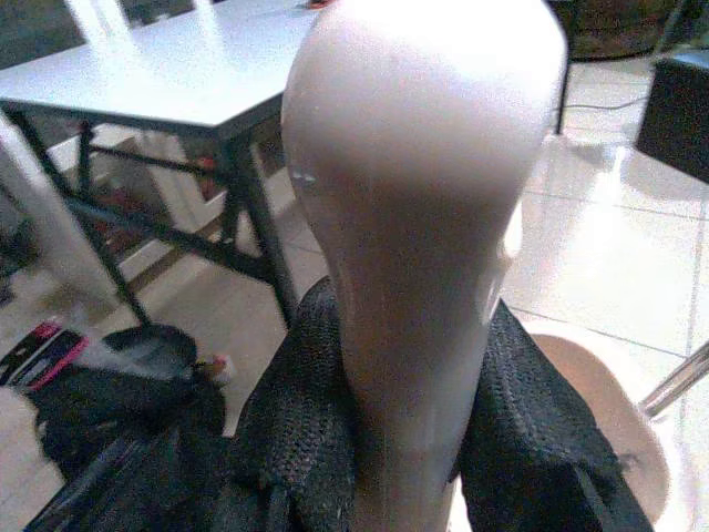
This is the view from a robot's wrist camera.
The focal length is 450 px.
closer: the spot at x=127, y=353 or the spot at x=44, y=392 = The spot at x=44, y=392.
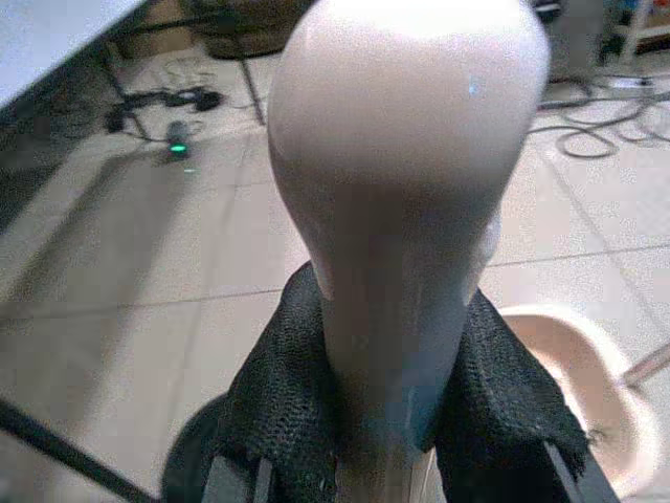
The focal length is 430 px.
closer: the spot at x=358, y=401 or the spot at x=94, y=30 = The spot at x=358, y=401.
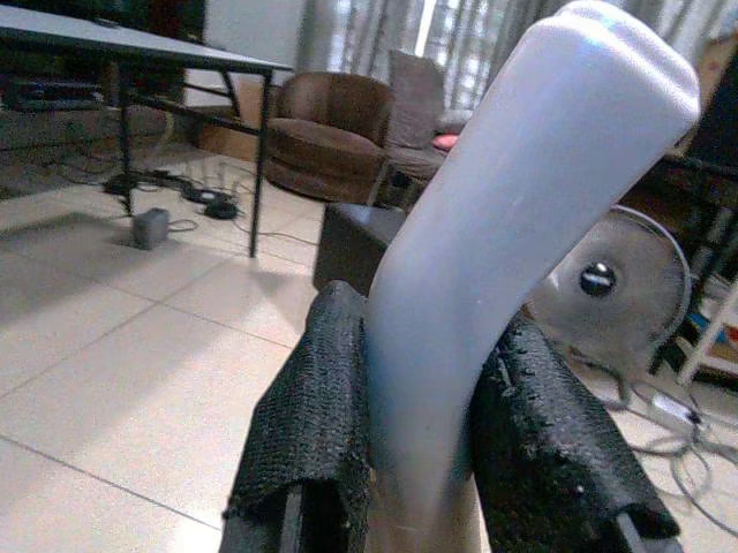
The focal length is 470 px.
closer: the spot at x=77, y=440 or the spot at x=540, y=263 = The spot at x=540, y=263.
